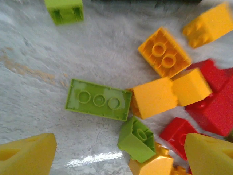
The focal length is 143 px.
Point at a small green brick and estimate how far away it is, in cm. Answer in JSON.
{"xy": [138, 139], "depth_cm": 12.9}
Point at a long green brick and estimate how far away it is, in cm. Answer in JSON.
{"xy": [99, 99], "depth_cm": 14.9}
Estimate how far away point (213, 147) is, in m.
0.069
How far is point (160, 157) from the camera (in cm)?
13.6
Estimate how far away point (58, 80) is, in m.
0.151
